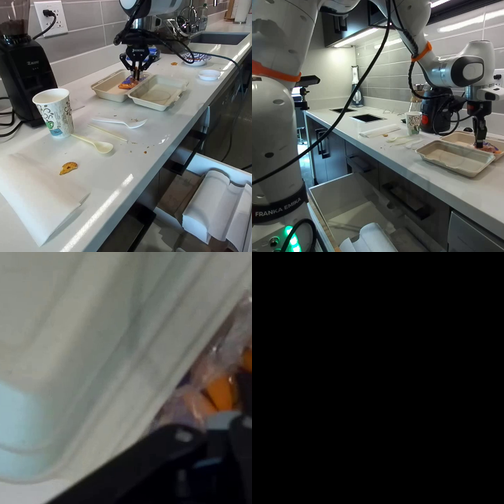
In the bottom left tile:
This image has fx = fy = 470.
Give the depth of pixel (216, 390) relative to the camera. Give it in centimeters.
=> The distance between the lens and pixel (216, 390) is 17.8 cm.
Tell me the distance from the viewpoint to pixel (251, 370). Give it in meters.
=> Pixel (251, 370) has a depth from the camera of 0.172 m.
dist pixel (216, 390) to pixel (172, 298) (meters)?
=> Taking depth into account, pixel (216, 390) and pixel (172, 298) are 0.047 m apart.
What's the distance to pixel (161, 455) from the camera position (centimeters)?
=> From the viewpoint of this photo, pixel (161, 455) is 11.3 cm away.
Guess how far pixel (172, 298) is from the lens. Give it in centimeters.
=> Seen from the camera, pixel (172, 298) lies at a depth of 14.6 cm.
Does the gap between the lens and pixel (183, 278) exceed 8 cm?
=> yes
